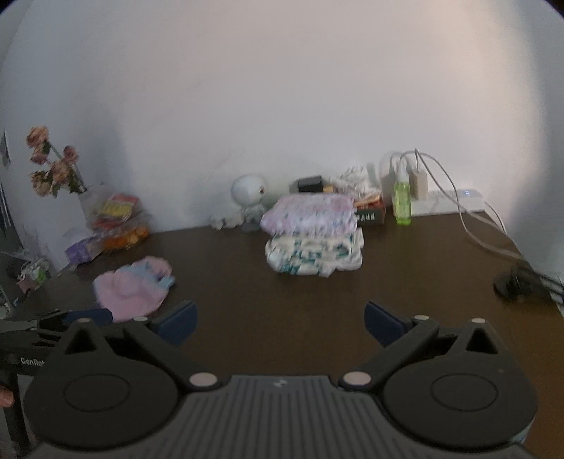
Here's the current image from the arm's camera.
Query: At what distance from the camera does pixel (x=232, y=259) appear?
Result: 21.1 inches.
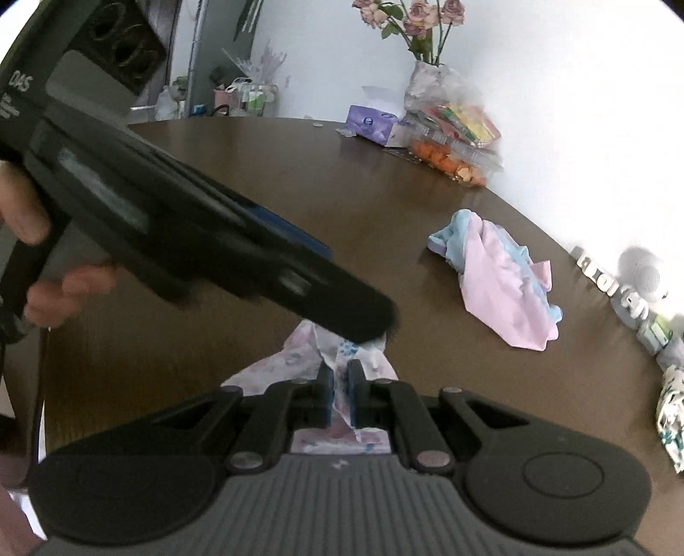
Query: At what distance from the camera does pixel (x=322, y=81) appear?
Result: 52.1 inches.
